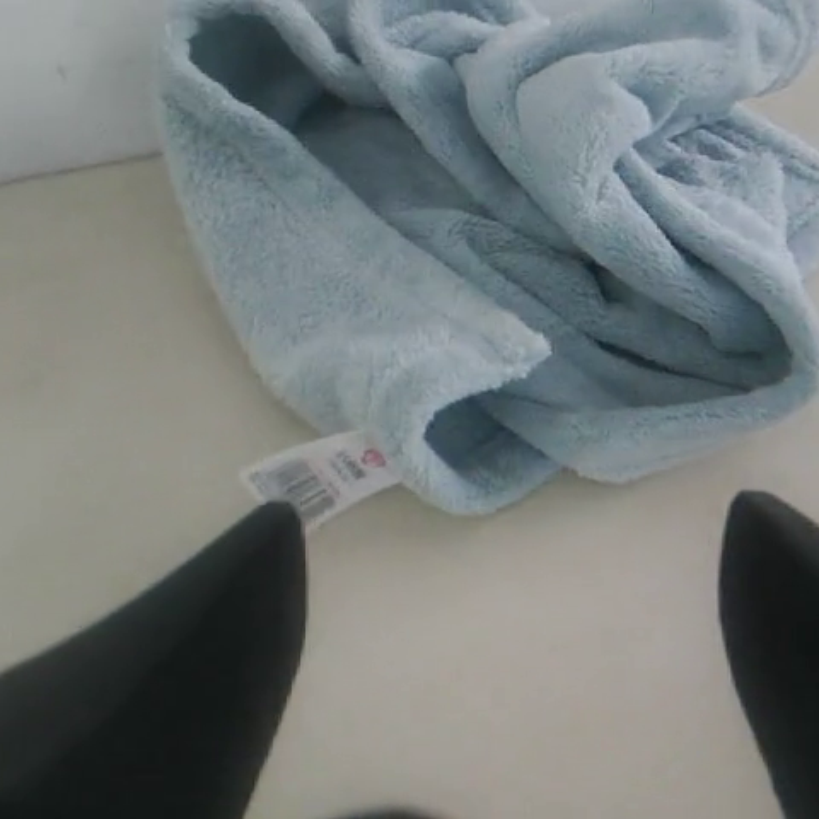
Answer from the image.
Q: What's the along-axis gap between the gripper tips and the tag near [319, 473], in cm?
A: 14.3 centimetres
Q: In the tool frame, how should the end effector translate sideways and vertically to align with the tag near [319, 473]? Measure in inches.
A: 2.6 inches to the left, 2.2 inches down
